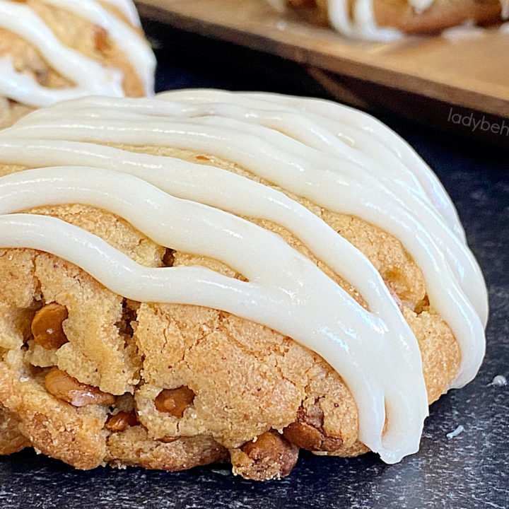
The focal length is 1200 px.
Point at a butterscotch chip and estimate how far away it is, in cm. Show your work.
Location: (75, 390)
Edges: (44, 379), (113, 404)
Apparent size = √((113 - 44)² + (404 - 379)²) = 73 px
Real size ≈ 1.1 cm
Distance from the camera = focal length · real size / apparent size = 1200 · 1.1 / 73 = 18.1 cm
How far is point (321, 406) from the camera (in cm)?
18.1
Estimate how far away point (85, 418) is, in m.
0.183
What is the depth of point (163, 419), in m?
0.181
